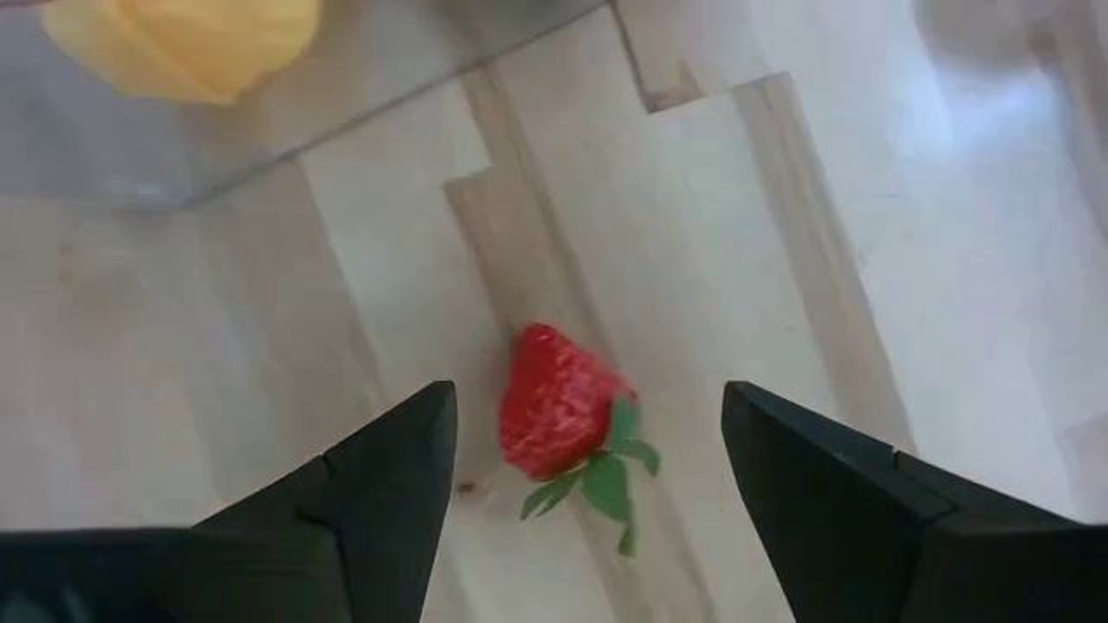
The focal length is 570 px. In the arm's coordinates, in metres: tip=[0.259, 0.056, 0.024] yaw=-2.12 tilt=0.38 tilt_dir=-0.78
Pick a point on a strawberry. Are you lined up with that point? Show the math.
Strawberry: pixel (558, 421)
Spot straight below the gripper: (597, 399)
Offset right in the image ≈ -0.008 m
Offset up in the image ≈ -0.004 m
Image right, in the arm's axes = (cos(yaw), sin(yaw)) = (cos(-2.12), sin(-2.12)) = (-0.522, -0.853)
Image up, in the arm's axes = (-sin(yaw), cos(yaw)) = (0.853, -0.522)
Move = offset right × image right + offset up × image up = -0.008 × (-0.522, -0.853) + (-0.004) × (0.853, -0.522) = (0.001, 0.009) m
Target = tip + move = (0.259, 0.056) + (0.001, 0.009) = (0.260, 0.065) m
Length of the move = √(0.001² + 0.009²) = 0.009 m
Lined up (within 0.02 m)? 0.009 < 0.02, so yes
